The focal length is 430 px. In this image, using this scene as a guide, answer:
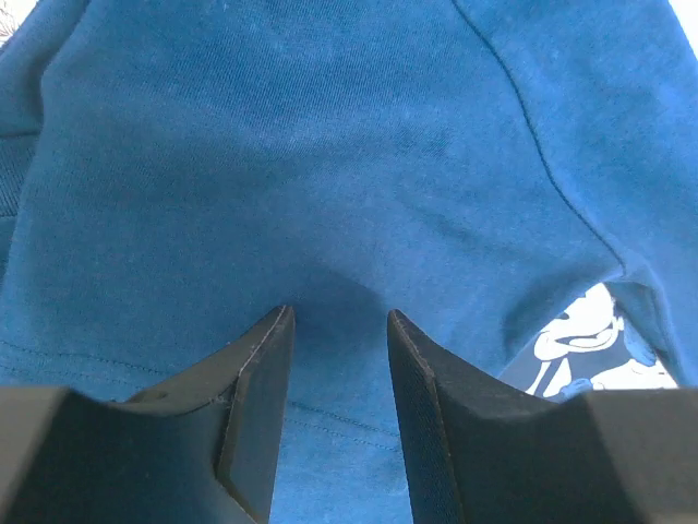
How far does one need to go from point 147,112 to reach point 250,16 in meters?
0.039

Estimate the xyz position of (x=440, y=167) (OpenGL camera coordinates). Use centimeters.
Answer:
(3.3, 3.2, -14.1)

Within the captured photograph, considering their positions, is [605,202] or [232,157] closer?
[232,157]

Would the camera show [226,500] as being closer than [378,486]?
Yes

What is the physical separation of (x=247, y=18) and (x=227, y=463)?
0.366 ft

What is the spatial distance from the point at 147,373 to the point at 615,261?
0.177 metres

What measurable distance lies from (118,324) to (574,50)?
0.561 feet

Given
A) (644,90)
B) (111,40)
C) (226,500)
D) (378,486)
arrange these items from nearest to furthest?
(226,500), (111,40), (644,90), (378,486)

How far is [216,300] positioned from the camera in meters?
0.142

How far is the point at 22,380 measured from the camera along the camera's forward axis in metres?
0.136

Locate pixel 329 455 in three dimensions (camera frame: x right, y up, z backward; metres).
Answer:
(-0.004, -0.077, -0.174)

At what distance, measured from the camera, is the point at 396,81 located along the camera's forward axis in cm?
12.9

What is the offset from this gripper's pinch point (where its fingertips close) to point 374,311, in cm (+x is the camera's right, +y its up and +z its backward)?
(1.4, 0.1, -0.8)

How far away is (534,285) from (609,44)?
0.086 metres

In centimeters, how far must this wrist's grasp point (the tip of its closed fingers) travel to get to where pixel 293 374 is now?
2.9

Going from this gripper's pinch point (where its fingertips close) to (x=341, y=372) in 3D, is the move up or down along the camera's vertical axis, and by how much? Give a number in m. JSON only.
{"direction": "down", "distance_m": 0.023}

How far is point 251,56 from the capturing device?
0.120m

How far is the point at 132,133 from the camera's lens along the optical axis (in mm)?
118

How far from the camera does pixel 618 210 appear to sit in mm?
160

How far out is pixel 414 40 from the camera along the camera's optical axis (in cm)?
12.7

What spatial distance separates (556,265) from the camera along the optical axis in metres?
0.164

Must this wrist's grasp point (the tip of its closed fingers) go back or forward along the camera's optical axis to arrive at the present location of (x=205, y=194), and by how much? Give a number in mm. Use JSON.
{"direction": "back", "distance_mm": 19}

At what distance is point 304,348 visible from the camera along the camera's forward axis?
15.7cm

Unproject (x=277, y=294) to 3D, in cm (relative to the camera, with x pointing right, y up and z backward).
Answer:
(-2.1, -1.0, -14.6)

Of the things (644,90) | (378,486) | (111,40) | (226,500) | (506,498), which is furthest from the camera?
(378,486)

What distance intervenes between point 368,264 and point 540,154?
71 millimetres
